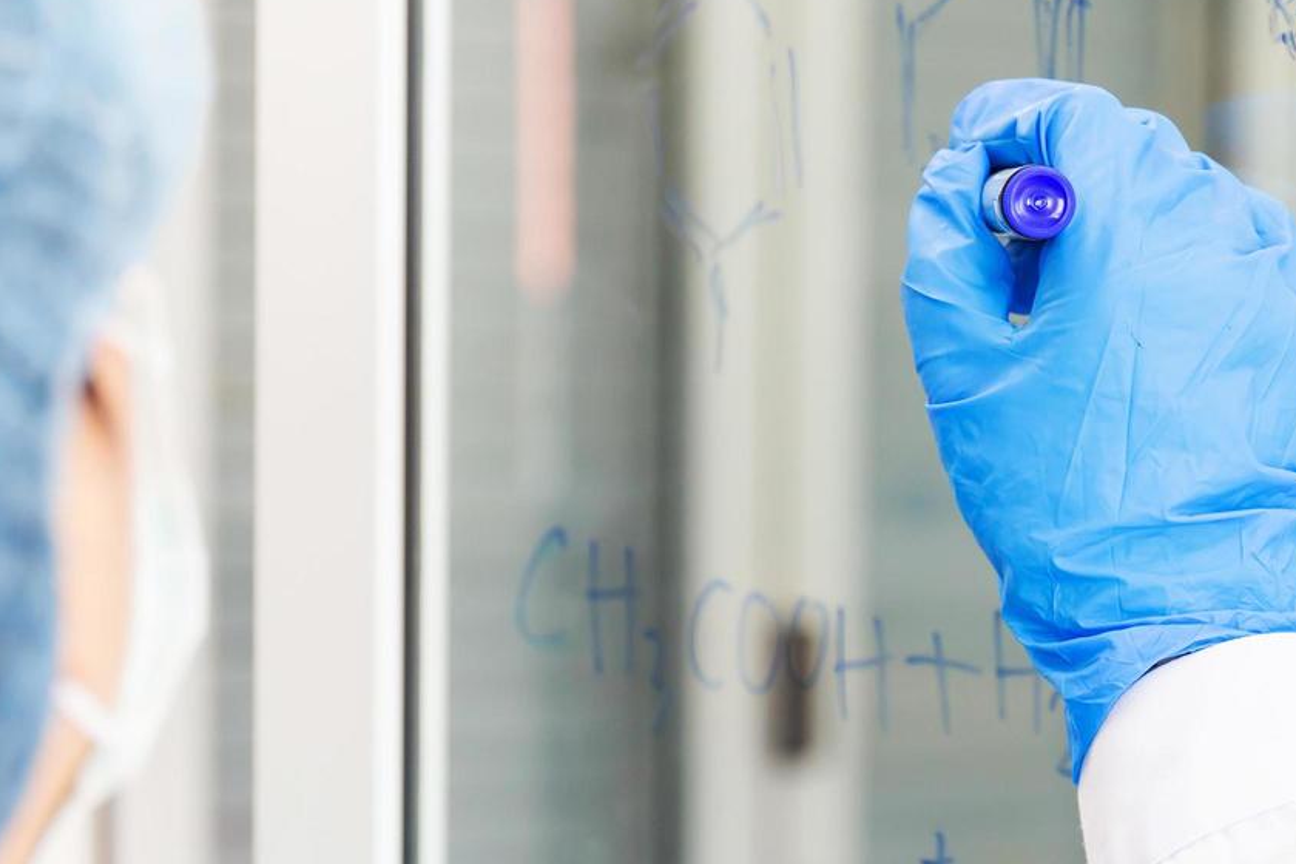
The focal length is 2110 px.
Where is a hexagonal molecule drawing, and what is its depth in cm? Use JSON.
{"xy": [775, 108], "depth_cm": 50.0}
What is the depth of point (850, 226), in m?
0.501
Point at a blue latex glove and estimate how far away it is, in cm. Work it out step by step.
Location: (1125, 394)
Edges: (1049, 81), (1185, 651)
Size in the image = √((1185 - 1049)² + (651 - 81)²) = 586 px
Actual size ≈ 12.1 cm
Distance from the camera = focal length · actual size / size in the image = 2110 · 12.1 / 586 = 43.6 cm
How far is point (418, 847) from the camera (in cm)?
47.6
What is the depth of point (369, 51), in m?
0.456
